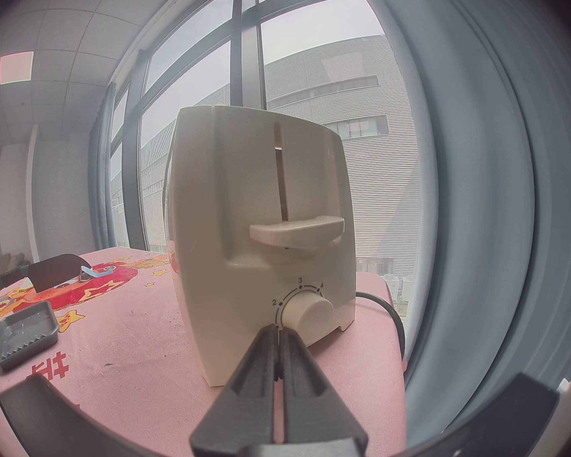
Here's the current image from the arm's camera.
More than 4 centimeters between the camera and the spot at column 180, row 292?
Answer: Yes.
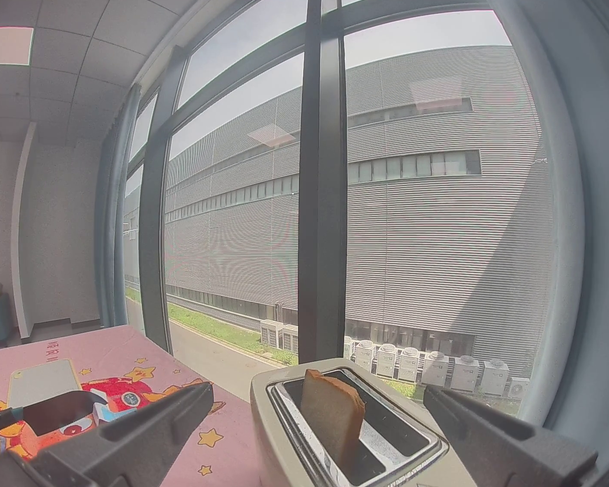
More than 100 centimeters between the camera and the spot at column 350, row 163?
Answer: No.
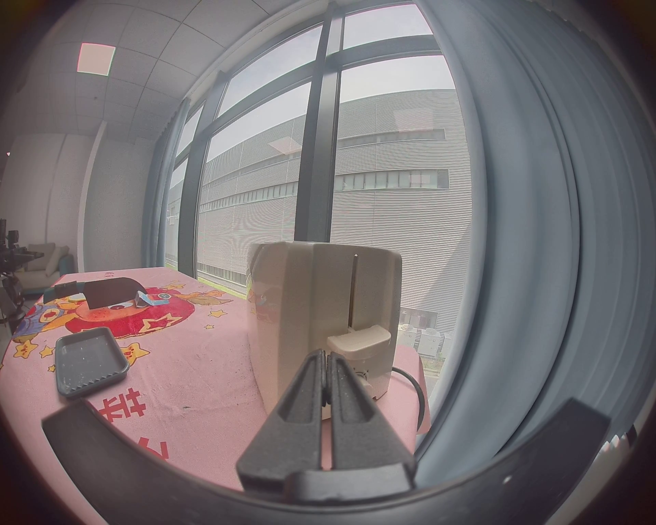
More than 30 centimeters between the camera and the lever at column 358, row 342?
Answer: No.
